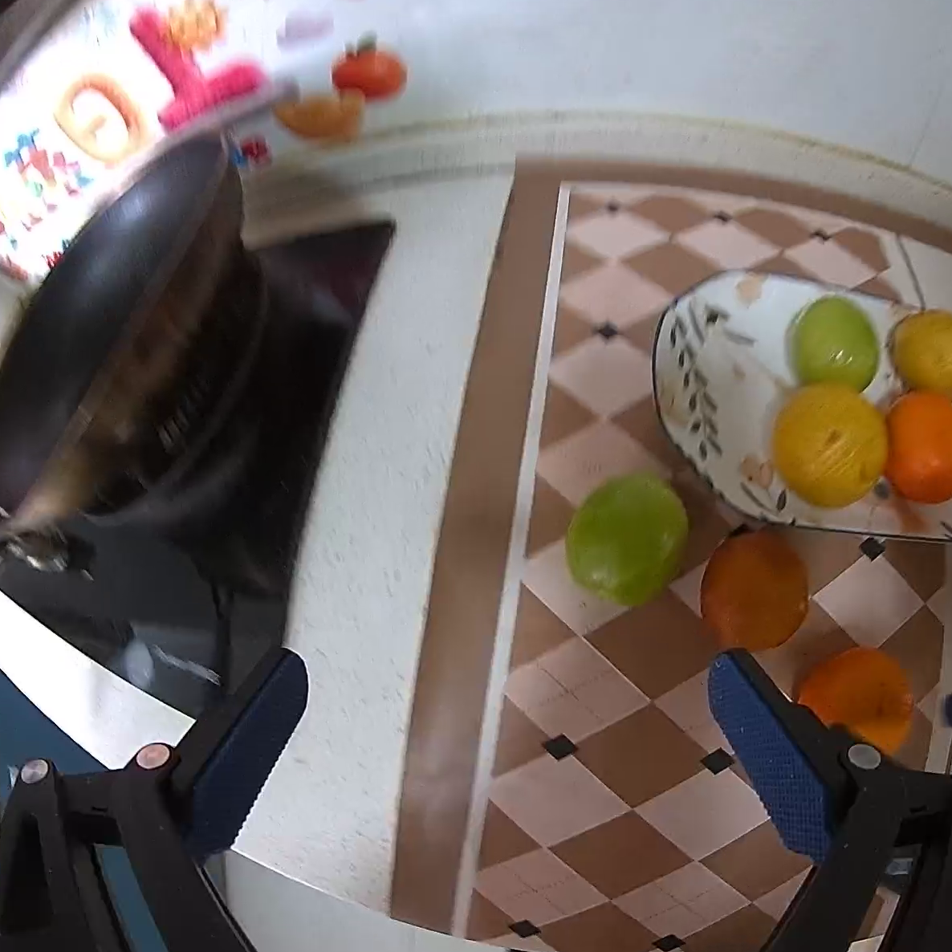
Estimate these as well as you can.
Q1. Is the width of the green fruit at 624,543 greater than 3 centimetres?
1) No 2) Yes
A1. 2)

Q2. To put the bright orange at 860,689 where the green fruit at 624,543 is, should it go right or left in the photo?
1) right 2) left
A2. 2)

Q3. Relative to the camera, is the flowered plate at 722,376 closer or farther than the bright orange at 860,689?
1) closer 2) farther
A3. 2)

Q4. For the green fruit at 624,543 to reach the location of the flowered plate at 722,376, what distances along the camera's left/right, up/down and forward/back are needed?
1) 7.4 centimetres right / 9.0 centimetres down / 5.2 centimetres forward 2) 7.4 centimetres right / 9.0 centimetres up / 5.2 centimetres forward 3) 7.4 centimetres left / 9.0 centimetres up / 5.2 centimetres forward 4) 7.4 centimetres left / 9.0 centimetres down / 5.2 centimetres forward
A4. 2)

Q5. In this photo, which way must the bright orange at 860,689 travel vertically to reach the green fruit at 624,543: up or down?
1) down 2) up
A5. 2)

